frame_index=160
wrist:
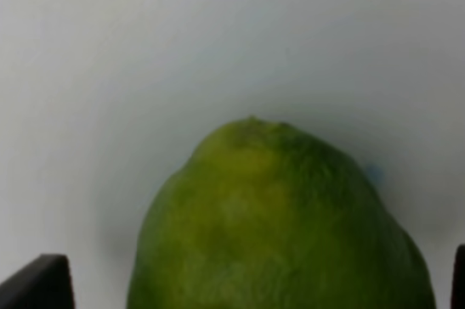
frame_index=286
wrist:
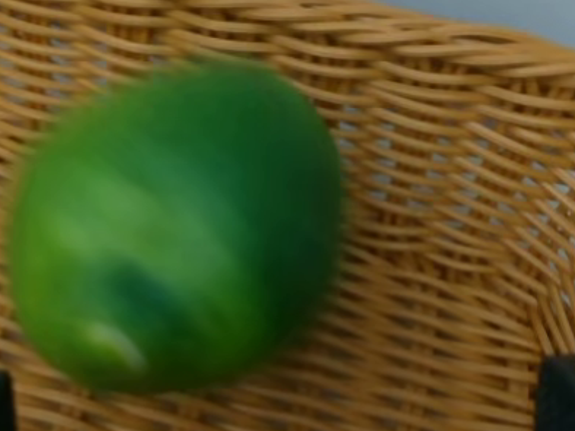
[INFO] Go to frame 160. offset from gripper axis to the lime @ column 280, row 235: Right 0 in; up 1 in.
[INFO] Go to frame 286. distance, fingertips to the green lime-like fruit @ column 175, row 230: 2 in.
